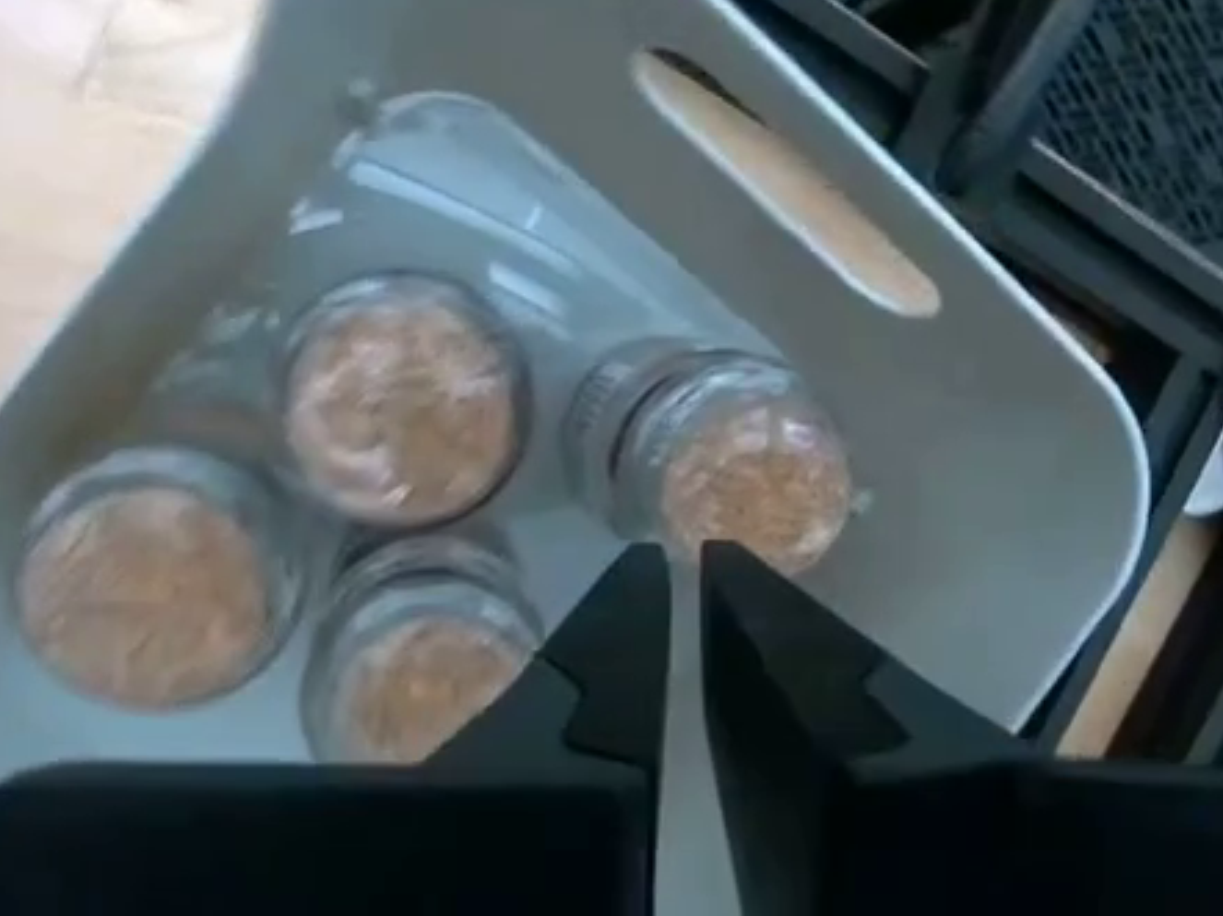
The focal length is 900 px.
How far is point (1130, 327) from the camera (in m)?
0.195
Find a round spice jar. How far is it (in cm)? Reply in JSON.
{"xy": [408, 374], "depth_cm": 12.1}
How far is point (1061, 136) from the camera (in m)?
0.184
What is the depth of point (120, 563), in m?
0.116
